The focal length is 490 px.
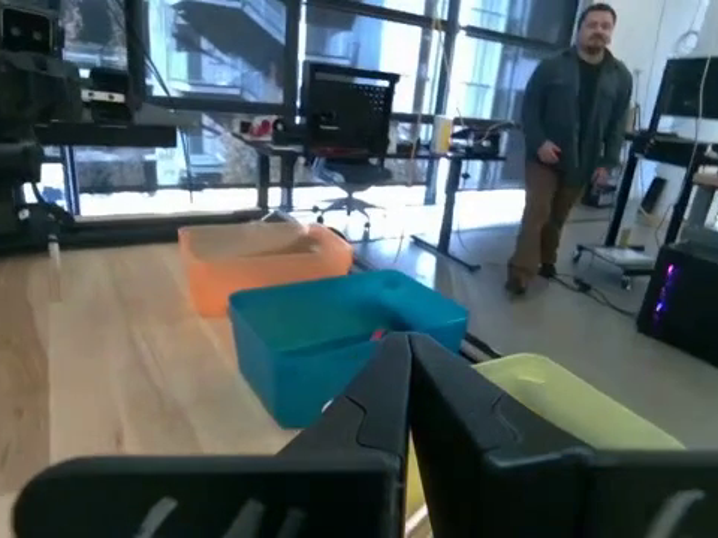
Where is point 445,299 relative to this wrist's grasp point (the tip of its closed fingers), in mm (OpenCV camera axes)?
(68, 10, 344)

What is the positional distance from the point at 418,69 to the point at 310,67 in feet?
7.678

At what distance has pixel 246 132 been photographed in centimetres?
274.7

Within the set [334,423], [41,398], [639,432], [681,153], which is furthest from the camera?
[681,153]

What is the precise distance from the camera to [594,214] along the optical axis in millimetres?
5378

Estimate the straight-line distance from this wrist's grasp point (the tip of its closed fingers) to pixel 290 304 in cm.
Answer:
35.3

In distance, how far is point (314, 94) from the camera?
239.4 centimetres

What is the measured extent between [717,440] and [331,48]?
3660 millimetres

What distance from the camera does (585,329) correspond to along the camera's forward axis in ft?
8.663

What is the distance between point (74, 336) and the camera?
45.3 cm

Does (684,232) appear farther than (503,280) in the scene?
No

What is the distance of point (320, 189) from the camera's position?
400.7 cm

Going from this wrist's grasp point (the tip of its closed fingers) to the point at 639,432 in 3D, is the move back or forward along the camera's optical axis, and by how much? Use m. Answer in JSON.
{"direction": "forward", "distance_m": 0.197}

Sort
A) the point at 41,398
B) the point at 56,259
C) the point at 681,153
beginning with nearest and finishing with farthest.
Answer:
the point at 41,398 < the point at 56,259 < the point at 681,153

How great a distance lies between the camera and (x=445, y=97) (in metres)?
4.569

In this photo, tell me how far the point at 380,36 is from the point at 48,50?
4.066 meters

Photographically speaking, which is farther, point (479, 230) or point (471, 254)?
point (479, 230)

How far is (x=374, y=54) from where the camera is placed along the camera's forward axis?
4174 mm

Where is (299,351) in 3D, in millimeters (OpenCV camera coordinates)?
(-56, 79, 463)

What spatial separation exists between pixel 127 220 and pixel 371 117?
2.015m

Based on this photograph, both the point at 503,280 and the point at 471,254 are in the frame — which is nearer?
the point at 503,280

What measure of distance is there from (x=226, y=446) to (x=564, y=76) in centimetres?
257.9

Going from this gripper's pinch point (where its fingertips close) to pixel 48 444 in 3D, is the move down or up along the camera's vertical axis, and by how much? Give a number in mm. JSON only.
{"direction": "down", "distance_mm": 98}

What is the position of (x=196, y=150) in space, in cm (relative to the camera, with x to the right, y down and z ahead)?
(-116.7, -85.5, 350.8)

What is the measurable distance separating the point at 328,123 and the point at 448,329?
2.225m

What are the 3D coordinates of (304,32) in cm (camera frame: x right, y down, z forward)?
(-43.2, -188.0, 385.1)

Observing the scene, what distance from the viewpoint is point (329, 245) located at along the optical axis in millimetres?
626
